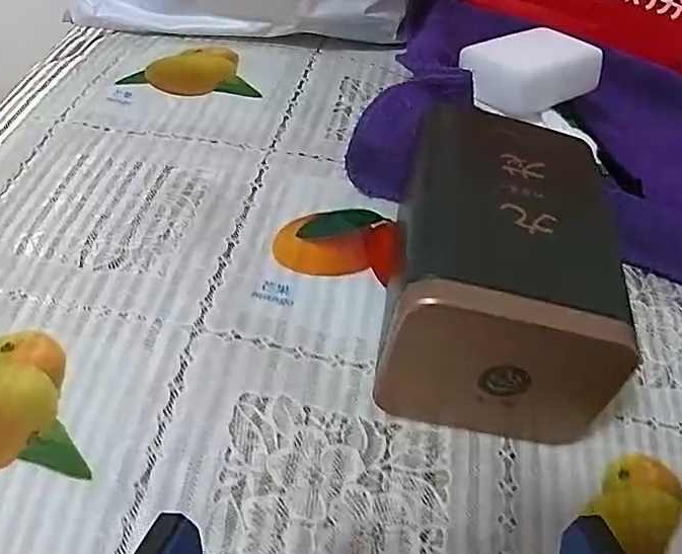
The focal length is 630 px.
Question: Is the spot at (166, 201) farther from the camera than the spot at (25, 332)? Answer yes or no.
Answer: Yes

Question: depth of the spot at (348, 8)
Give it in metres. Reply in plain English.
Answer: The depth is 0.387 m.

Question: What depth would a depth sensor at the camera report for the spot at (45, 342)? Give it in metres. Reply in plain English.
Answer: About 0.222 m from the camera.

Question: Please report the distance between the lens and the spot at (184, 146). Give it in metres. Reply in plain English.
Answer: Looks like 0.316 m.

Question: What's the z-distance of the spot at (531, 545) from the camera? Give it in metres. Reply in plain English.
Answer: Close to 0.191 m.

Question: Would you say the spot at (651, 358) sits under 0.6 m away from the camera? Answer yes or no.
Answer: Yes

